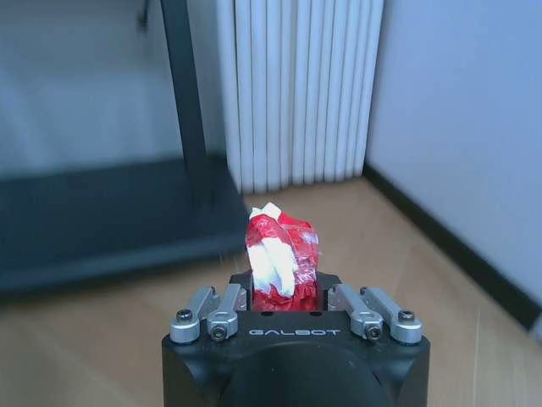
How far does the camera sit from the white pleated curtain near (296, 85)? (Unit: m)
0.778 meters
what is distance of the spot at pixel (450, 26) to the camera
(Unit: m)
0.605 meters
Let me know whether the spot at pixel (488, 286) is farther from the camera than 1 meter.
Nope
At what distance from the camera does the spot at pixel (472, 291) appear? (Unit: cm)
61.1 centimeters
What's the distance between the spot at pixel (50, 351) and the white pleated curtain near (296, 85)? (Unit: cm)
70.3 centimeters
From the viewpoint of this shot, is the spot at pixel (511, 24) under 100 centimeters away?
Yep
